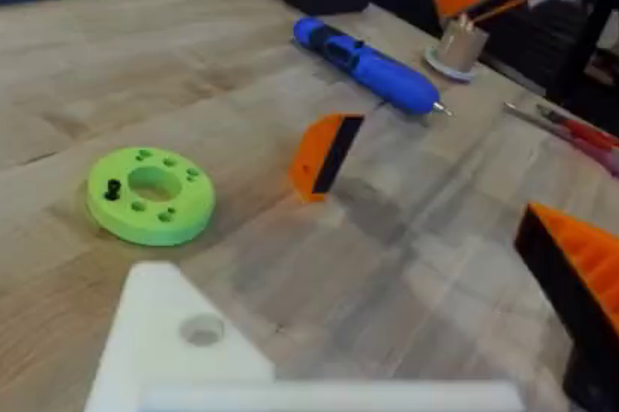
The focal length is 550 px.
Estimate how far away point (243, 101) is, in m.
0.56
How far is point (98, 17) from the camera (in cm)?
59.7
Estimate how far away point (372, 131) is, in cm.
59.3
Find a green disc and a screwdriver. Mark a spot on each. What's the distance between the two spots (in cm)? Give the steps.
Green disc: pixel (150, 195), depth: about 39.8 cm
Screwdriver: pixel (400, 86), depth: about 64.0 cm
Gap across the image: about 27.1 cm
Depth gap = 64.0 - 39.8 = 24.2 cm
Distance = sqrt(gap across the image^2 + depth gap^2) = sqrt(27.1^2 + 24.2^2) = 36.3 cm
